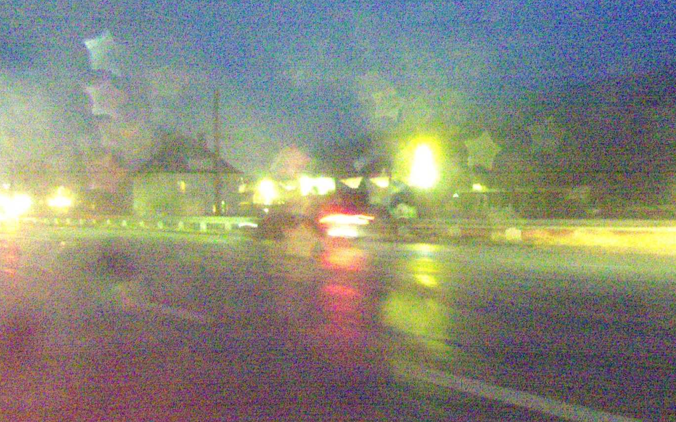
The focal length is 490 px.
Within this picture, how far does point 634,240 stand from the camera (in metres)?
13.8

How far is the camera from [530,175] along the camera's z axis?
5524cm

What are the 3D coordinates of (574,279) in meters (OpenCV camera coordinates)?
(4.12, 1.15, 8.75)

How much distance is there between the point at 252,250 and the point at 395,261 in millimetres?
5107

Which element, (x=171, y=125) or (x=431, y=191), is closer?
(x=171, y=125)

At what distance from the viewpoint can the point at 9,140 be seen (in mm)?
58876

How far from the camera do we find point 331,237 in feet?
49.6

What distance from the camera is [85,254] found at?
14175 mm

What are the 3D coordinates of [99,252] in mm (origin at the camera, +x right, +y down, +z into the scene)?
(-7137, 1220, 14815)

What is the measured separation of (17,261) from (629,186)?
6535 cm

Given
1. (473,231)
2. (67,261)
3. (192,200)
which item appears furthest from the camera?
(192,200)

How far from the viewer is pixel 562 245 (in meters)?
14.5

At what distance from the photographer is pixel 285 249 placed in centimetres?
1543

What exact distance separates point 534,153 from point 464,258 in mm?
46829

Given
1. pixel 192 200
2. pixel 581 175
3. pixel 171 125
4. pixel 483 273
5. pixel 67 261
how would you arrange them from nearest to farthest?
pixel 171 125
pixel 483 273
pixel 67 261
pixel 581 175
pixel 192 200

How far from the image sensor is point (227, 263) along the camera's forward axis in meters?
11.8

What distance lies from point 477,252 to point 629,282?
5047 mm

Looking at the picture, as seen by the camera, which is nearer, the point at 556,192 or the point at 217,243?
the point at 217,243

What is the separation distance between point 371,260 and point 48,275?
7.01m

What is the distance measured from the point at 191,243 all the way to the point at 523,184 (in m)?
44.7

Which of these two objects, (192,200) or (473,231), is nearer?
(473,231)

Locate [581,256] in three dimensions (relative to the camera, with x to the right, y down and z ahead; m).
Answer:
(5.81, 1.05, 11.95)

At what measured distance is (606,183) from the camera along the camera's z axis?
7369 cm
